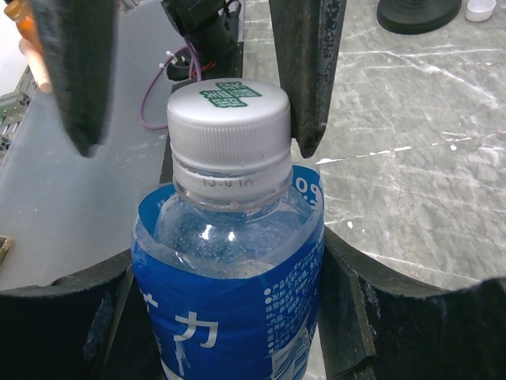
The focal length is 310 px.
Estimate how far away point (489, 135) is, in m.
0.332
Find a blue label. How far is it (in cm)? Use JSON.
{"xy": [247, 328], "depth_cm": 7.7}
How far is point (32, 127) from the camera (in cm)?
62.9
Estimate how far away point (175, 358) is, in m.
0.087
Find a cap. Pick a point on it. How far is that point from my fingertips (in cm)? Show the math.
Where the fingertips would meet: pixel (247, 227), depth ≈ 14.9 cm
Cap: pixel (231, 142), depth ≈ 6.5 cm
Forward = object depth - fingertip depth = 6.5 - 14.9 = -8.4 cm
Right of the fingertips ≈ 0.0 cm
Down from the fingertips ≈ -2.8 cm
Straight-line distance = √(forward² + right² + down²) = √((-8.4)² + 0.0² + (-2.8)²) = 8.9 cm
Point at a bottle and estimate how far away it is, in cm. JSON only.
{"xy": [234, 235], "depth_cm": 7.7}
